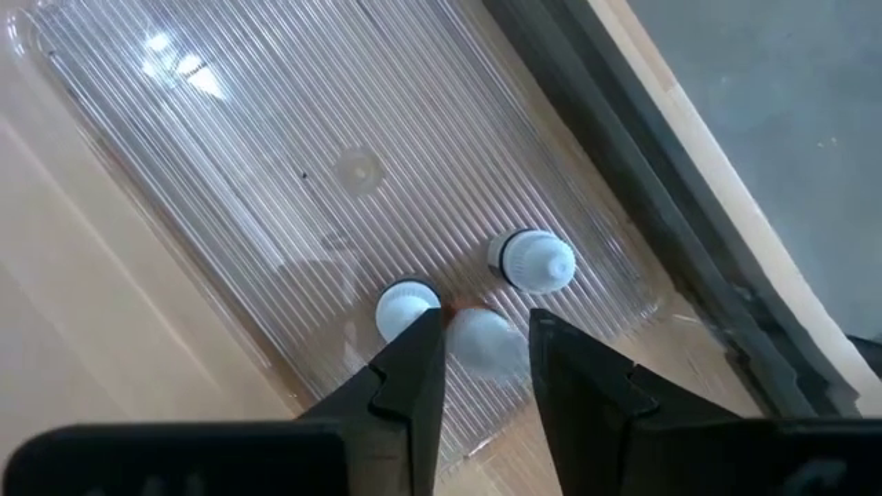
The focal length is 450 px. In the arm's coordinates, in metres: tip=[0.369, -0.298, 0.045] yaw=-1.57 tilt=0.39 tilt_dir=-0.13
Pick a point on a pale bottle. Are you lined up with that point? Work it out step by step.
Pale bottle: at (481, 339)
Where the gripper would land: (469, 309)
Error right in the image ≈ 0.004 m
Error up in the image ≈ -0.009 m
Image right, in the arm's axes = (cos(yaw), sin(yaw)) = (cos(-1.57), sin(-1.57)) = (0.001, -1.000)
Image up, in the arm's axes = (-sin(yaw), cos(yaw)) = (1.000, 0.001)
Move = error right × image right + error up × image up = 0.004 × (0.001, -1.000) + (-0.009) × (1.000, 0.001) = (-0.009, -0.004) m
Target = tip + move = (0.369, -0.298) + (-0.009, -0.004) = (0.360, -0.302) m
Distance to move = √((-0.009)² + (-0.004)²) = 0.010 m
Lined up (within 0.02 m)? 0.010 < 0.02, so yes
